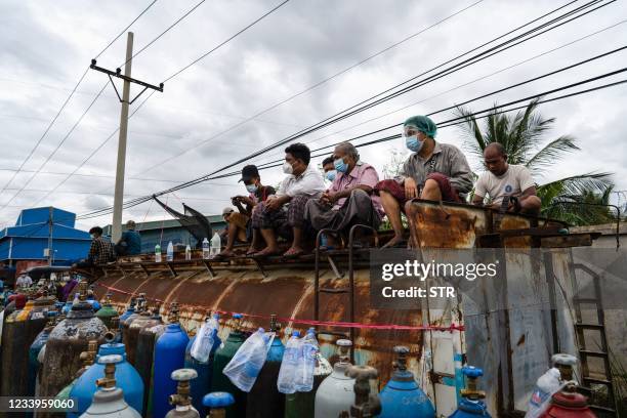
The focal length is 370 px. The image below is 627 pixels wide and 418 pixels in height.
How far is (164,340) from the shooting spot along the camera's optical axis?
3.30m

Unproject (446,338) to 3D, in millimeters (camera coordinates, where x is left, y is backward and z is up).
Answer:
(-954, -2678, -932)

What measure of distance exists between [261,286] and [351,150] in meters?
2.07

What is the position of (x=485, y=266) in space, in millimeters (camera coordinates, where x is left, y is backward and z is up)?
(-1509, -3275, -509)

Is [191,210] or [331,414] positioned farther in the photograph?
[191,210]

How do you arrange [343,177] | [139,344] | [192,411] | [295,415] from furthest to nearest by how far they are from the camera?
[343,177] > [139,344] > [295,415] > [192,411]

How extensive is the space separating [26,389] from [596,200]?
61.4ft

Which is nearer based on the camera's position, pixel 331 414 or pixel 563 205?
pixel 331 414

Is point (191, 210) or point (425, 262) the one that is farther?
point (191, 210)

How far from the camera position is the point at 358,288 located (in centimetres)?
356

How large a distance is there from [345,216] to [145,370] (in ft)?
8.42

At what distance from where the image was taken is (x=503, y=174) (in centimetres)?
453

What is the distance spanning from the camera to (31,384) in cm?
424

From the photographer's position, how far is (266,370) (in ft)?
9.04

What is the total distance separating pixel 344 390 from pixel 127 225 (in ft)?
37.9

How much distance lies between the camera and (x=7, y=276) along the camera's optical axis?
18672 mm

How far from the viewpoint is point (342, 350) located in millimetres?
2371

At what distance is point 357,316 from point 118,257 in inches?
399

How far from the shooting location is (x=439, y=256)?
296cm

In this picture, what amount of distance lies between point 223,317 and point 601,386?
22.0ft

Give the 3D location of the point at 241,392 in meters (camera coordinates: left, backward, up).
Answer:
(0.58, -3.01, -1.48)

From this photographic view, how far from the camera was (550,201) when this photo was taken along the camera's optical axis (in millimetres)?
10930

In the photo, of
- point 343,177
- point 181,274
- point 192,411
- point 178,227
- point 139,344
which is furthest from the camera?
point 178,227
